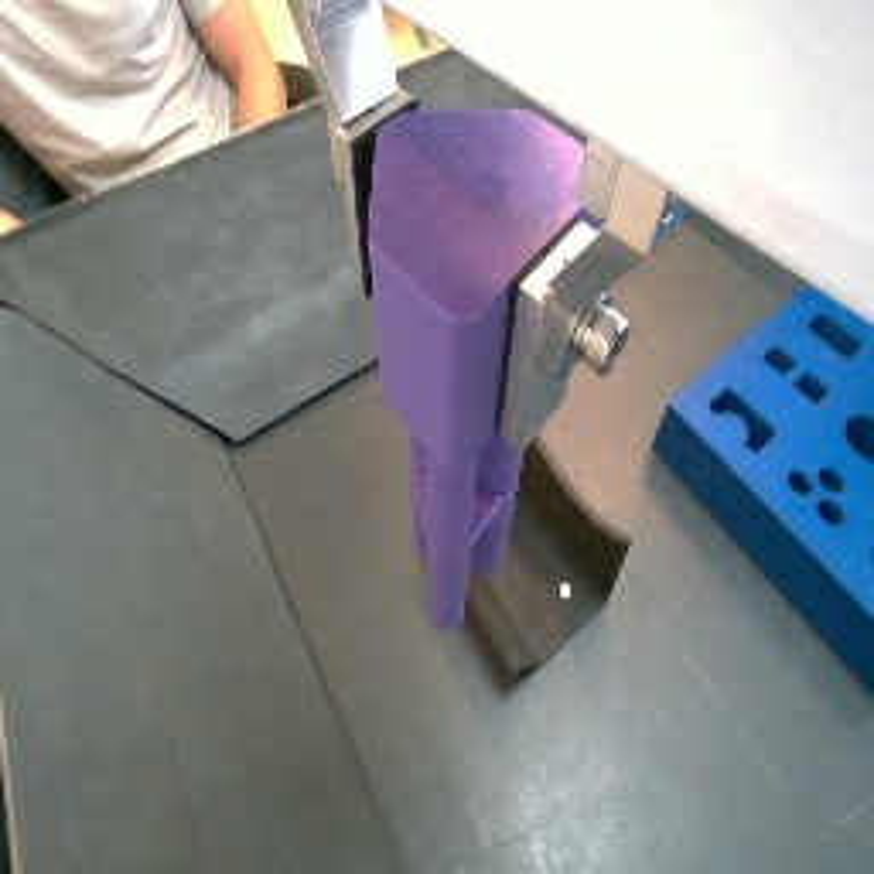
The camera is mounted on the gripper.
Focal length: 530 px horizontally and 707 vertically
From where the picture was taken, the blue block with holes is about 459 mm away.
